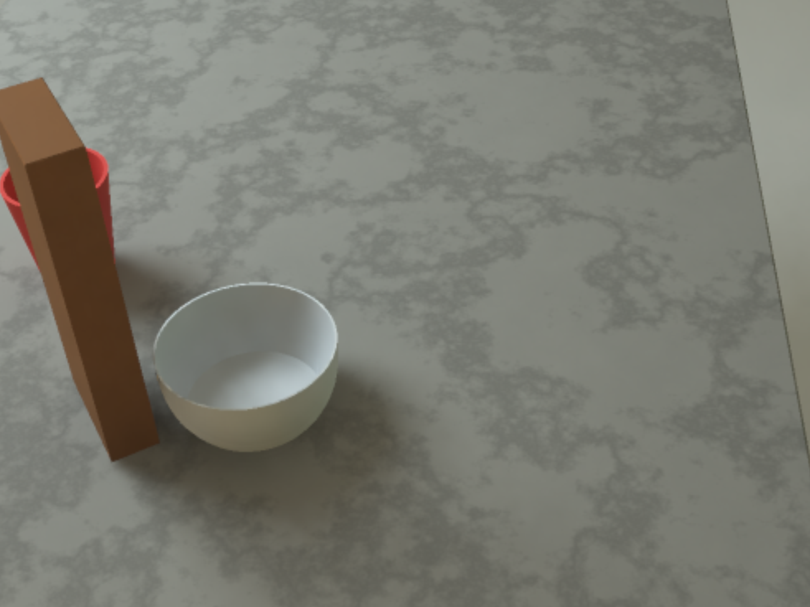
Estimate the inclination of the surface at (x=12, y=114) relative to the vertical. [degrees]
90

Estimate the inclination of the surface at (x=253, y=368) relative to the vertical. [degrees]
90

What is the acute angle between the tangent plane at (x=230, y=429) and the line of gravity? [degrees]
7

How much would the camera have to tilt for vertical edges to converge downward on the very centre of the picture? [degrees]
49

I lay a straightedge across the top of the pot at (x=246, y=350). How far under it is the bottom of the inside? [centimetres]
4.9

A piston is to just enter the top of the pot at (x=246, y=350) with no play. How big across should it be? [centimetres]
11.2

